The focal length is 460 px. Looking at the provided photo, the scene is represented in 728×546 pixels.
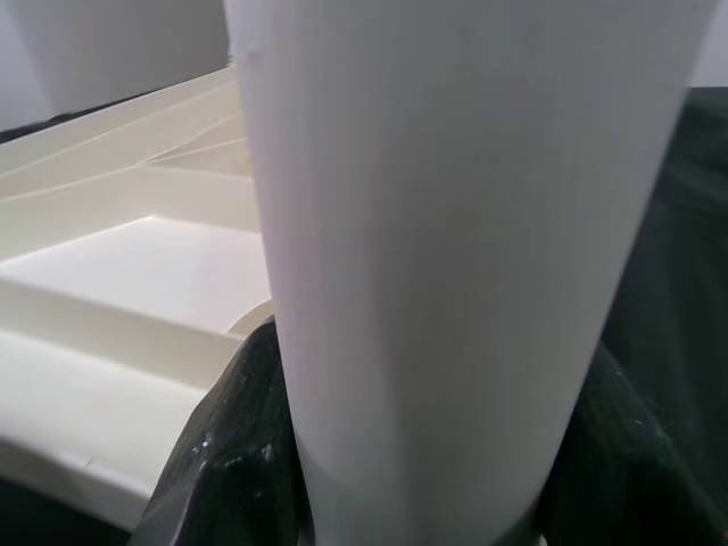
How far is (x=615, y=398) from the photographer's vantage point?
5.8 cm

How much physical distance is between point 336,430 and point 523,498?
27mm

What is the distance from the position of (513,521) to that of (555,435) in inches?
0.53

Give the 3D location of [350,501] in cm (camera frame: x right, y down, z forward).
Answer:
(-0.2, 3.0, 5.9)

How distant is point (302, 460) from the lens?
62mm

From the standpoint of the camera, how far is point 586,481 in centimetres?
5.6

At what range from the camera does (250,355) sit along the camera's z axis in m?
0.07

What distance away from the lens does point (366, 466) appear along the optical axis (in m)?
0.06

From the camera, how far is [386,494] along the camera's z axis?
0.06 m

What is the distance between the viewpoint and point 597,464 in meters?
0.06

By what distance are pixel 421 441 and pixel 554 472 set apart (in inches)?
0.81

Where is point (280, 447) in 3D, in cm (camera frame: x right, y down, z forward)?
(-1.0, 2.2, 5.7)

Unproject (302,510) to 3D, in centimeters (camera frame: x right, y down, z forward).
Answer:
(-0.9, 3.4, 6.4)

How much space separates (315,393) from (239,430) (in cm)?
1.1

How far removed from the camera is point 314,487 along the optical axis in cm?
6.2

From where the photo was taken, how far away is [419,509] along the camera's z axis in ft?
0.18

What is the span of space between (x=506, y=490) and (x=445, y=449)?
1.2 centimetres
